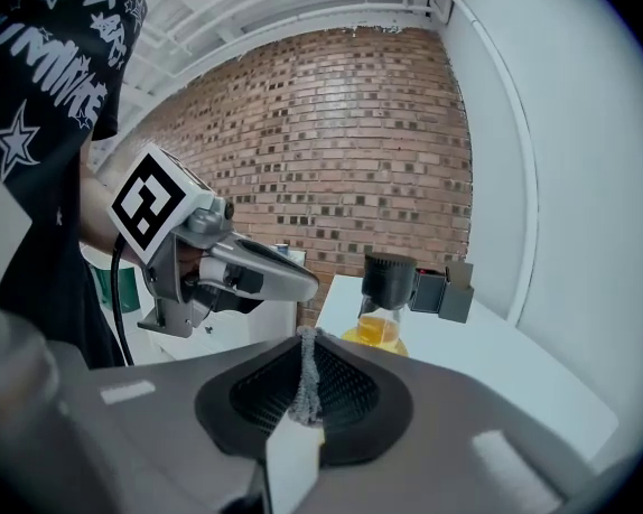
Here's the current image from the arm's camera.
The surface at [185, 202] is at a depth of 9 centimeters.
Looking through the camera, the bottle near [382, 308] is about 10 centimeters away.
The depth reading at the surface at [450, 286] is 40 centimeters.
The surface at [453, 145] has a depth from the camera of 61 centimeters.
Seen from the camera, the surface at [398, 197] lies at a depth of 73 centimeters.
